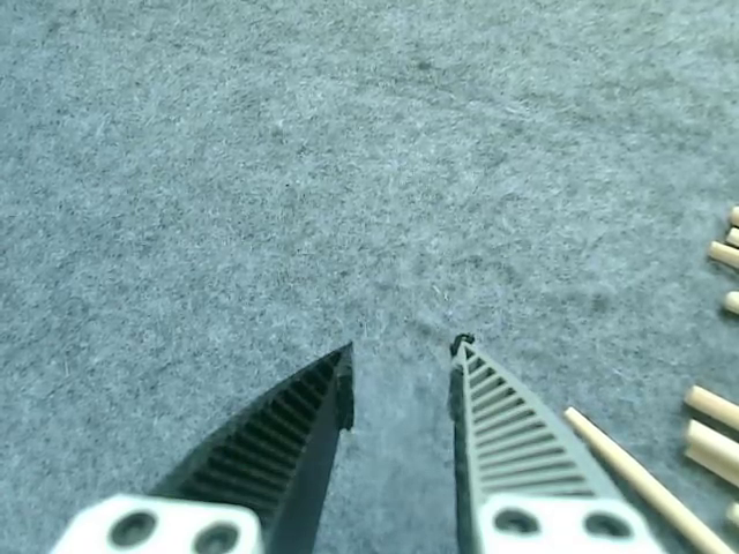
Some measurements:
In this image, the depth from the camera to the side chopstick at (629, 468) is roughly 5.3 inches.
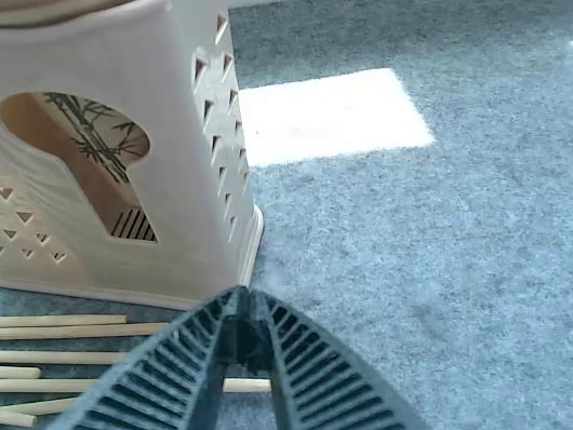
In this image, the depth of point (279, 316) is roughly 4.6 inches.
